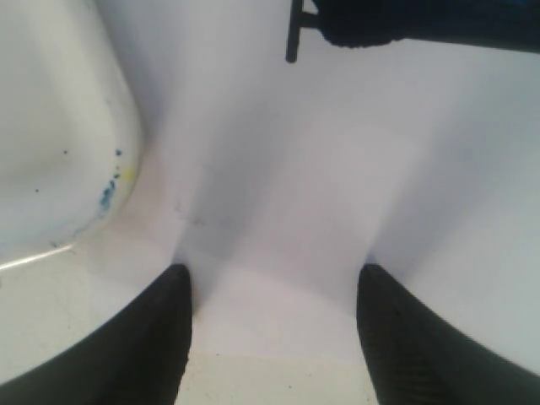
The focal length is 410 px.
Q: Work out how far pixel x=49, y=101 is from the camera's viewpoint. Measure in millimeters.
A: 106
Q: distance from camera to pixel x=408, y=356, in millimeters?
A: 81
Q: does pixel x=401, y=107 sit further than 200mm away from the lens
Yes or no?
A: no
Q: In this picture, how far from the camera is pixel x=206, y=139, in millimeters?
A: 111
